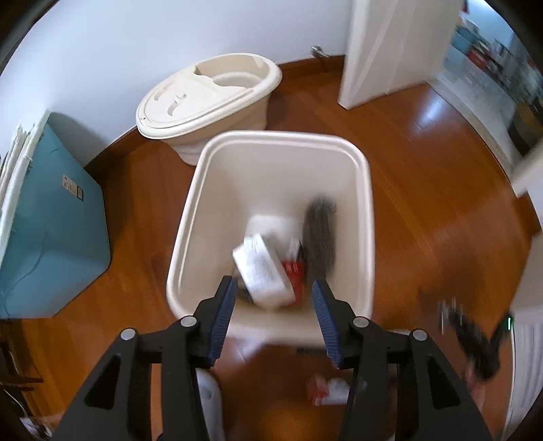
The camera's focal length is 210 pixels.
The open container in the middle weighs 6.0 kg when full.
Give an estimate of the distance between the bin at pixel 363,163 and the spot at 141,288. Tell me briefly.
Around 21.9 in.
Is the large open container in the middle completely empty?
No, it isn't.
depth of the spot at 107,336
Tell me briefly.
Roughly 16.0 in.
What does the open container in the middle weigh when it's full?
6.0 kg
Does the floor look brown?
Yes, the floor is a brown colour.
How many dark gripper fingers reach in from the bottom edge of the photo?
There are two dark gripper fingers.
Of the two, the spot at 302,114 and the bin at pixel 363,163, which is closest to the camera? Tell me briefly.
It looks like the bin at pixel 363,163 is nearer.
